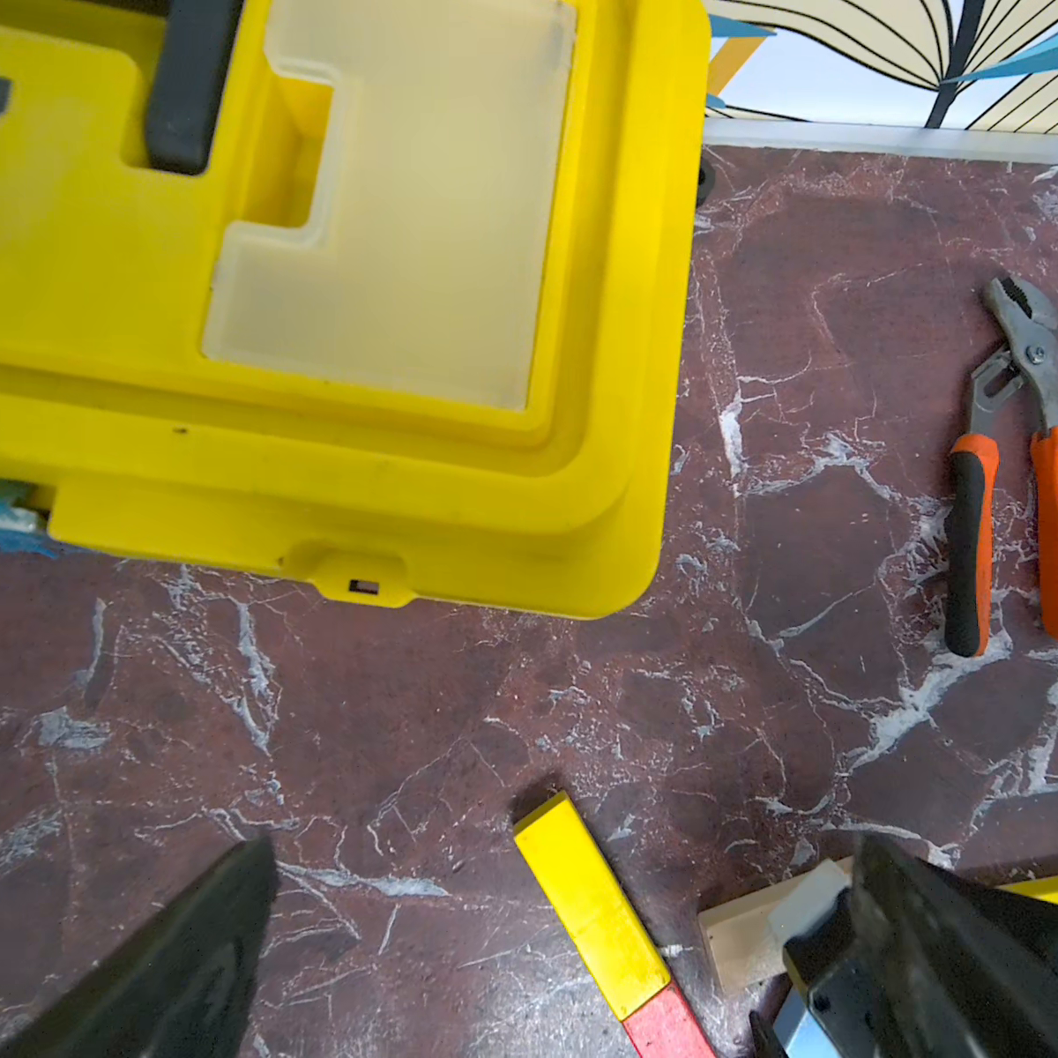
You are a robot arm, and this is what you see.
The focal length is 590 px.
(1) width of the joined yellow bar at (570,868)? No need to be exact.
Solution: 30 mm, roughly.
(2) Could you estimate how far the small painted red block is from the camera? No need to be exact.
Solution: It's about 268 mm away.
(3) Given the joined yellow bar at (570,868) and the yellow toolbox, return the one farther from the camera.
Solution: Looks like the joined yellow bar.
(4) Can you measure the yellow toolbox at (18,295) to the joined yellow bar at (570,868)? No need to be exact.
Solution: It comes to 270 mm.
